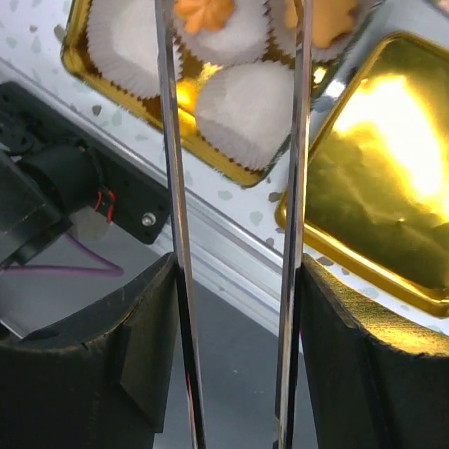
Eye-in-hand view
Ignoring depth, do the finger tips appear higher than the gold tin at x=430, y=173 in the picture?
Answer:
no
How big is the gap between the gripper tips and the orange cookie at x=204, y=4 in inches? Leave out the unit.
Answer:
7.3
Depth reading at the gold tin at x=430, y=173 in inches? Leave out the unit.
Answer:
11.2
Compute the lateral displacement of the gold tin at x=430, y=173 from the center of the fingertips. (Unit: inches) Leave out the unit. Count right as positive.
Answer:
5.5
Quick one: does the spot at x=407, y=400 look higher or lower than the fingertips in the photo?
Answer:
lower
